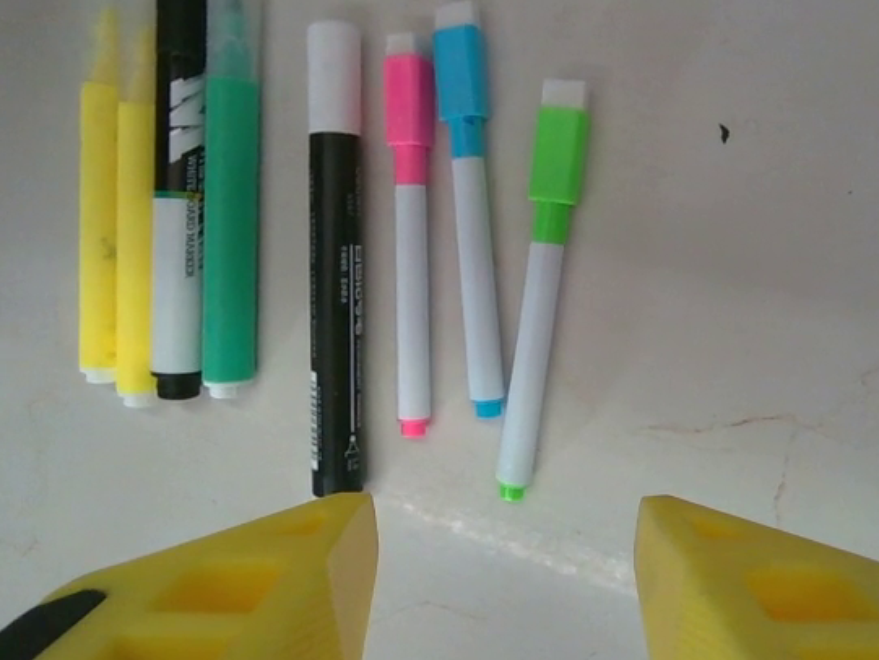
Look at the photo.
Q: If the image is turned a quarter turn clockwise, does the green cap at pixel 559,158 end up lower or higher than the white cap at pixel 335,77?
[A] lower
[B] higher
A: [A] lower
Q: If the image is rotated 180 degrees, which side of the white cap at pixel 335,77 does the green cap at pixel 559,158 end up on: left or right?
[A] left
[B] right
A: [A] left
